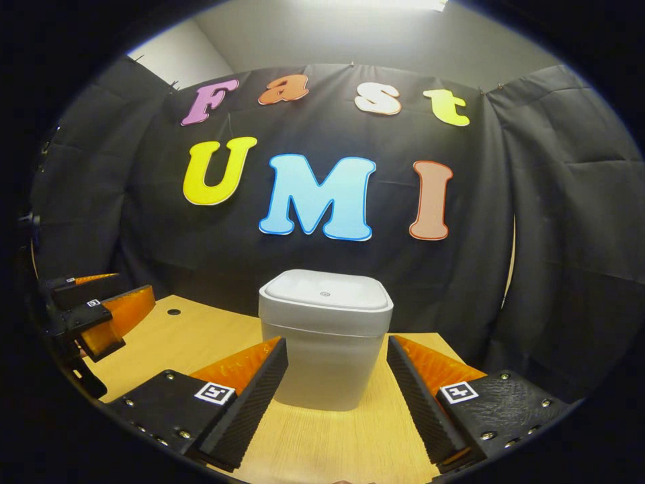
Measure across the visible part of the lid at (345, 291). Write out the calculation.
True size: about 19.0 cm
Endpoints: (268, 283), (388, 296)
Apparent size = sqrt((388 - 268)^2 + (296 - 283)^2) = 121 px
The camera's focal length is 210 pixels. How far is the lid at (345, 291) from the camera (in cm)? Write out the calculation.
Distance from the camera = focal length * true size / apparent size = 210 * 19.0 / 121 = 33.0 cm
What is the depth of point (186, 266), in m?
0.658
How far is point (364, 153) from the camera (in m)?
0.620
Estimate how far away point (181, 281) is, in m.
0.669
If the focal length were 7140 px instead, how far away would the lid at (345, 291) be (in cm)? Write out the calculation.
Distance from the camera = focal length * true size / apparent size = 7140 * 19.0 / 121 = 1121.2 cm
